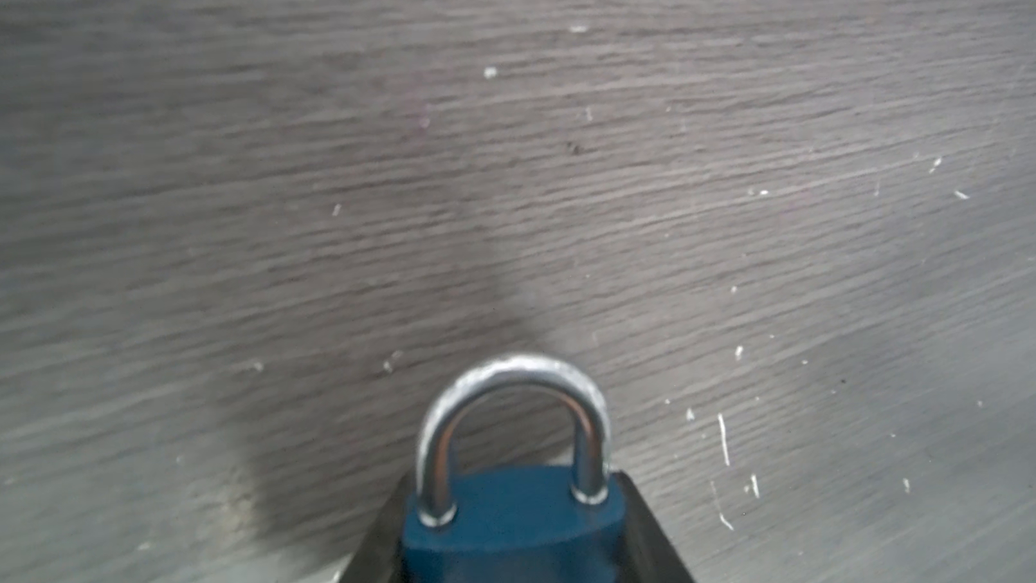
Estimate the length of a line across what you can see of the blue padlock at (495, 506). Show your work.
Real span ≈ 3.7 cm
Edges: (411, 506), (624, 506)
Apparent span = 624 − 411 = 213 px
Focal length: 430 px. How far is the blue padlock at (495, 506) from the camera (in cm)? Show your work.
Depth = focal length × real span / apparent span = 430 × 3.7 / 213 = 7.5 cm
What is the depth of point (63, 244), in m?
0.071
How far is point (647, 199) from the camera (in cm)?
10.4
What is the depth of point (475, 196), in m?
0.091
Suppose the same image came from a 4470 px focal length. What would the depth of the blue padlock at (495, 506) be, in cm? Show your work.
Depth = focal length × real span / apparent span = 4470 × 3.7 / 213 = 77.6 cm
